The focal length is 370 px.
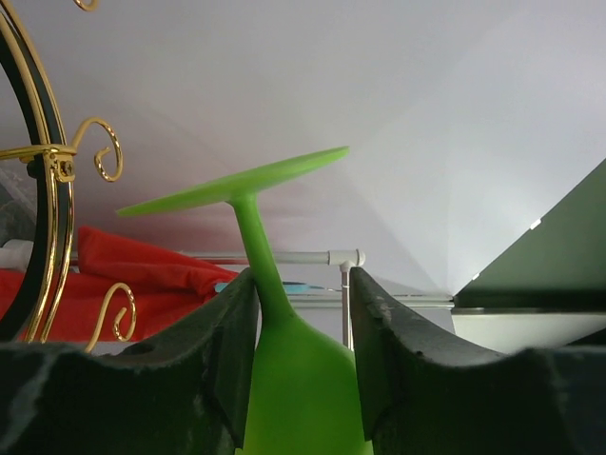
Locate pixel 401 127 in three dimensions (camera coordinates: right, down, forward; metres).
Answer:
(0.137, -0.139, 0.511)

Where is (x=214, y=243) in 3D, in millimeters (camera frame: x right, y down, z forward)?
(-172, 31, 726)

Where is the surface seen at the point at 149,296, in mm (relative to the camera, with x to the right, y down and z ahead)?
(-191, 86, 465)

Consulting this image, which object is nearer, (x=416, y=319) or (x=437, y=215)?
(x=416, y=319)

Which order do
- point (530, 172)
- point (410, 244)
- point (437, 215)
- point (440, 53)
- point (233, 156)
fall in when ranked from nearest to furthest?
1. point (440, 53)
2. point (233, 156)
3. point (530, 172)
4. point (437, 215)
5. point (410, 244)

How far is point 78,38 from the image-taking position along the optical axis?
389 millimetres

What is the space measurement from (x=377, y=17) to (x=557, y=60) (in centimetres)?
23.4

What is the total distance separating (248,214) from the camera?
129 millimetres

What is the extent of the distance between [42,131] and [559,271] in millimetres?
1465

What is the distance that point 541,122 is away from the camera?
51.5cm

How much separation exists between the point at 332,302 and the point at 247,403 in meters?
0.919

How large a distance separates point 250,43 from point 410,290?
78.0cm

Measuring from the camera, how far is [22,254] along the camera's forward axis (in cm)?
55.5

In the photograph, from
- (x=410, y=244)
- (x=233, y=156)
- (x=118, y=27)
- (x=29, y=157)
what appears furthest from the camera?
(x=410, y=244)

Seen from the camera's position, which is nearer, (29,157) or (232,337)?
(232,337)

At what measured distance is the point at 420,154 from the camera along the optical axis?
55.8 cm

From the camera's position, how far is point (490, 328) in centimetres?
141.4

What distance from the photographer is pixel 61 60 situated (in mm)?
407

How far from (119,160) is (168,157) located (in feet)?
0.767

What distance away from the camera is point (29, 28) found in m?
0.379

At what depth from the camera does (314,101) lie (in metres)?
0.468

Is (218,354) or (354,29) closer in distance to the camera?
(218,354)

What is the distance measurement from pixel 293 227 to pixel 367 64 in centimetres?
34.1
